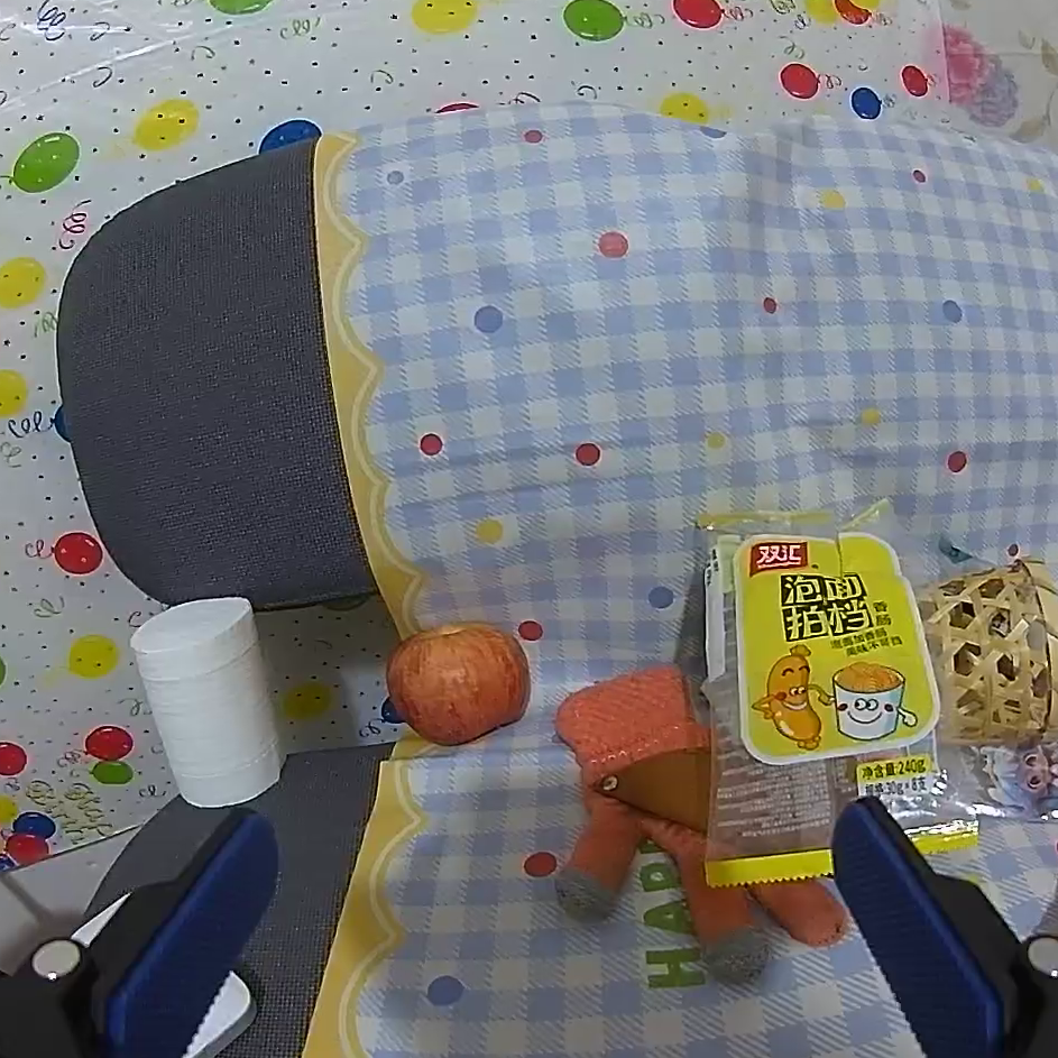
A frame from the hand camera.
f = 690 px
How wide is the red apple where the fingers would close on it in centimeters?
About 7.9cm
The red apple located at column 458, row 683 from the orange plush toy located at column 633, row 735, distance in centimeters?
About 9.9cm
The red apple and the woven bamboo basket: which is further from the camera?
The red apple
